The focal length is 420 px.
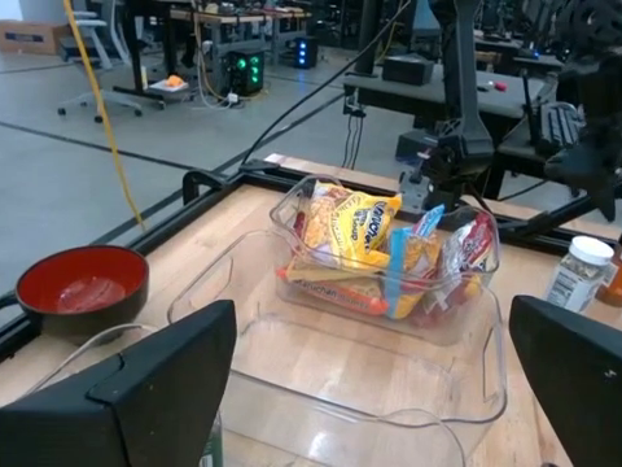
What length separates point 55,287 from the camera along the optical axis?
1.403ft

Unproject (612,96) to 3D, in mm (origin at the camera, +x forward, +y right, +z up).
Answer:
(440, 330, 150)

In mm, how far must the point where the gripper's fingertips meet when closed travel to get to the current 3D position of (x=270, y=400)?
310

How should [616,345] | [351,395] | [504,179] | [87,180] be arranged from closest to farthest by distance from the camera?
[616,345] < [351,395] < [504,179] < [87,180]

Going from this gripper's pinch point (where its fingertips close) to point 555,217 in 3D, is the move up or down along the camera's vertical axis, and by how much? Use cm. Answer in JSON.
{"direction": "up", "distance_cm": 4.6}

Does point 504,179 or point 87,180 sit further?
point 87,180

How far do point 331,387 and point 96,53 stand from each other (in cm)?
418.3

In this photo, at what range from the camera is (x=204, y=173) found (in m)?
0.733

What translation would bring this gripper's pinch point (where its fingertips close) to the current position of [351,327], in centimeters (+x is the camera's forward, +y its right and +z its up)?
(36.8, 3.1, -8.7)

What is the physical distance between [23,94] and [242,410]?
16.541 ft

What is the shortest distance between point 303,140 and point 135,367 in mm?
3724

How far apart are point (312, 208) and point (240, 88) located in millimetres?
4780

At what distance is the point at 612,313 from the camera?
0.535 meters

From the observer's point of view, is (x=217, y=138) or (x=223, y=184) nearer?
(x=223, y=184)

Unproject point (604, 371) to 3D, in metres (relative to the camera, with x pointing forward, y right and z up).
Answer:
(0.071, 0.052, -0.024)

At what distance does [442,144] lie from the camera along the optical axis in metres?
0.614

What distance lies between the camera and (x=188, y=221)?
2.134 feet

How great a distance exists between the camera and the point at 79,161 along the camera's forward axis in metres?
2.963

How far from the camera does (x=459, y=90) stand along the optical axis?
0.615 m

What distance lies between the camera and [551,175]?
0.513 meters

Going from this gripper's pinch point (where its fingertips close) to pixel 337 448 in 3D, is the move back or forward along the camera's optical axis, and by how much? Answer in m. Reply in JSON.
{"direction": "forward", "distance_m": 0.238}

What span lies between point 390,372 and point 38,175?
9.755 ft

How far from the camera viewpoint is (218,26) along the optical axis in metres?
4.692

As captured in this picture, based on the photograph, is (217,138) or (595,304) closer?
(595,304)

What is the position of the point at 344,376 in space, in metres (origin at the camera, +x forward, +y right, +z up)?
(0.414, 0.033, -0.142)

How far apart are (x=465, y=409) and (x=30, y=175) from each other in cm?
306.4

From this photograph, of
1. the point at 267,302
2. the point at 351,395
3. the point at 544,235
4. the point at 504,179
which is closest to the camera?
the point at 351,395
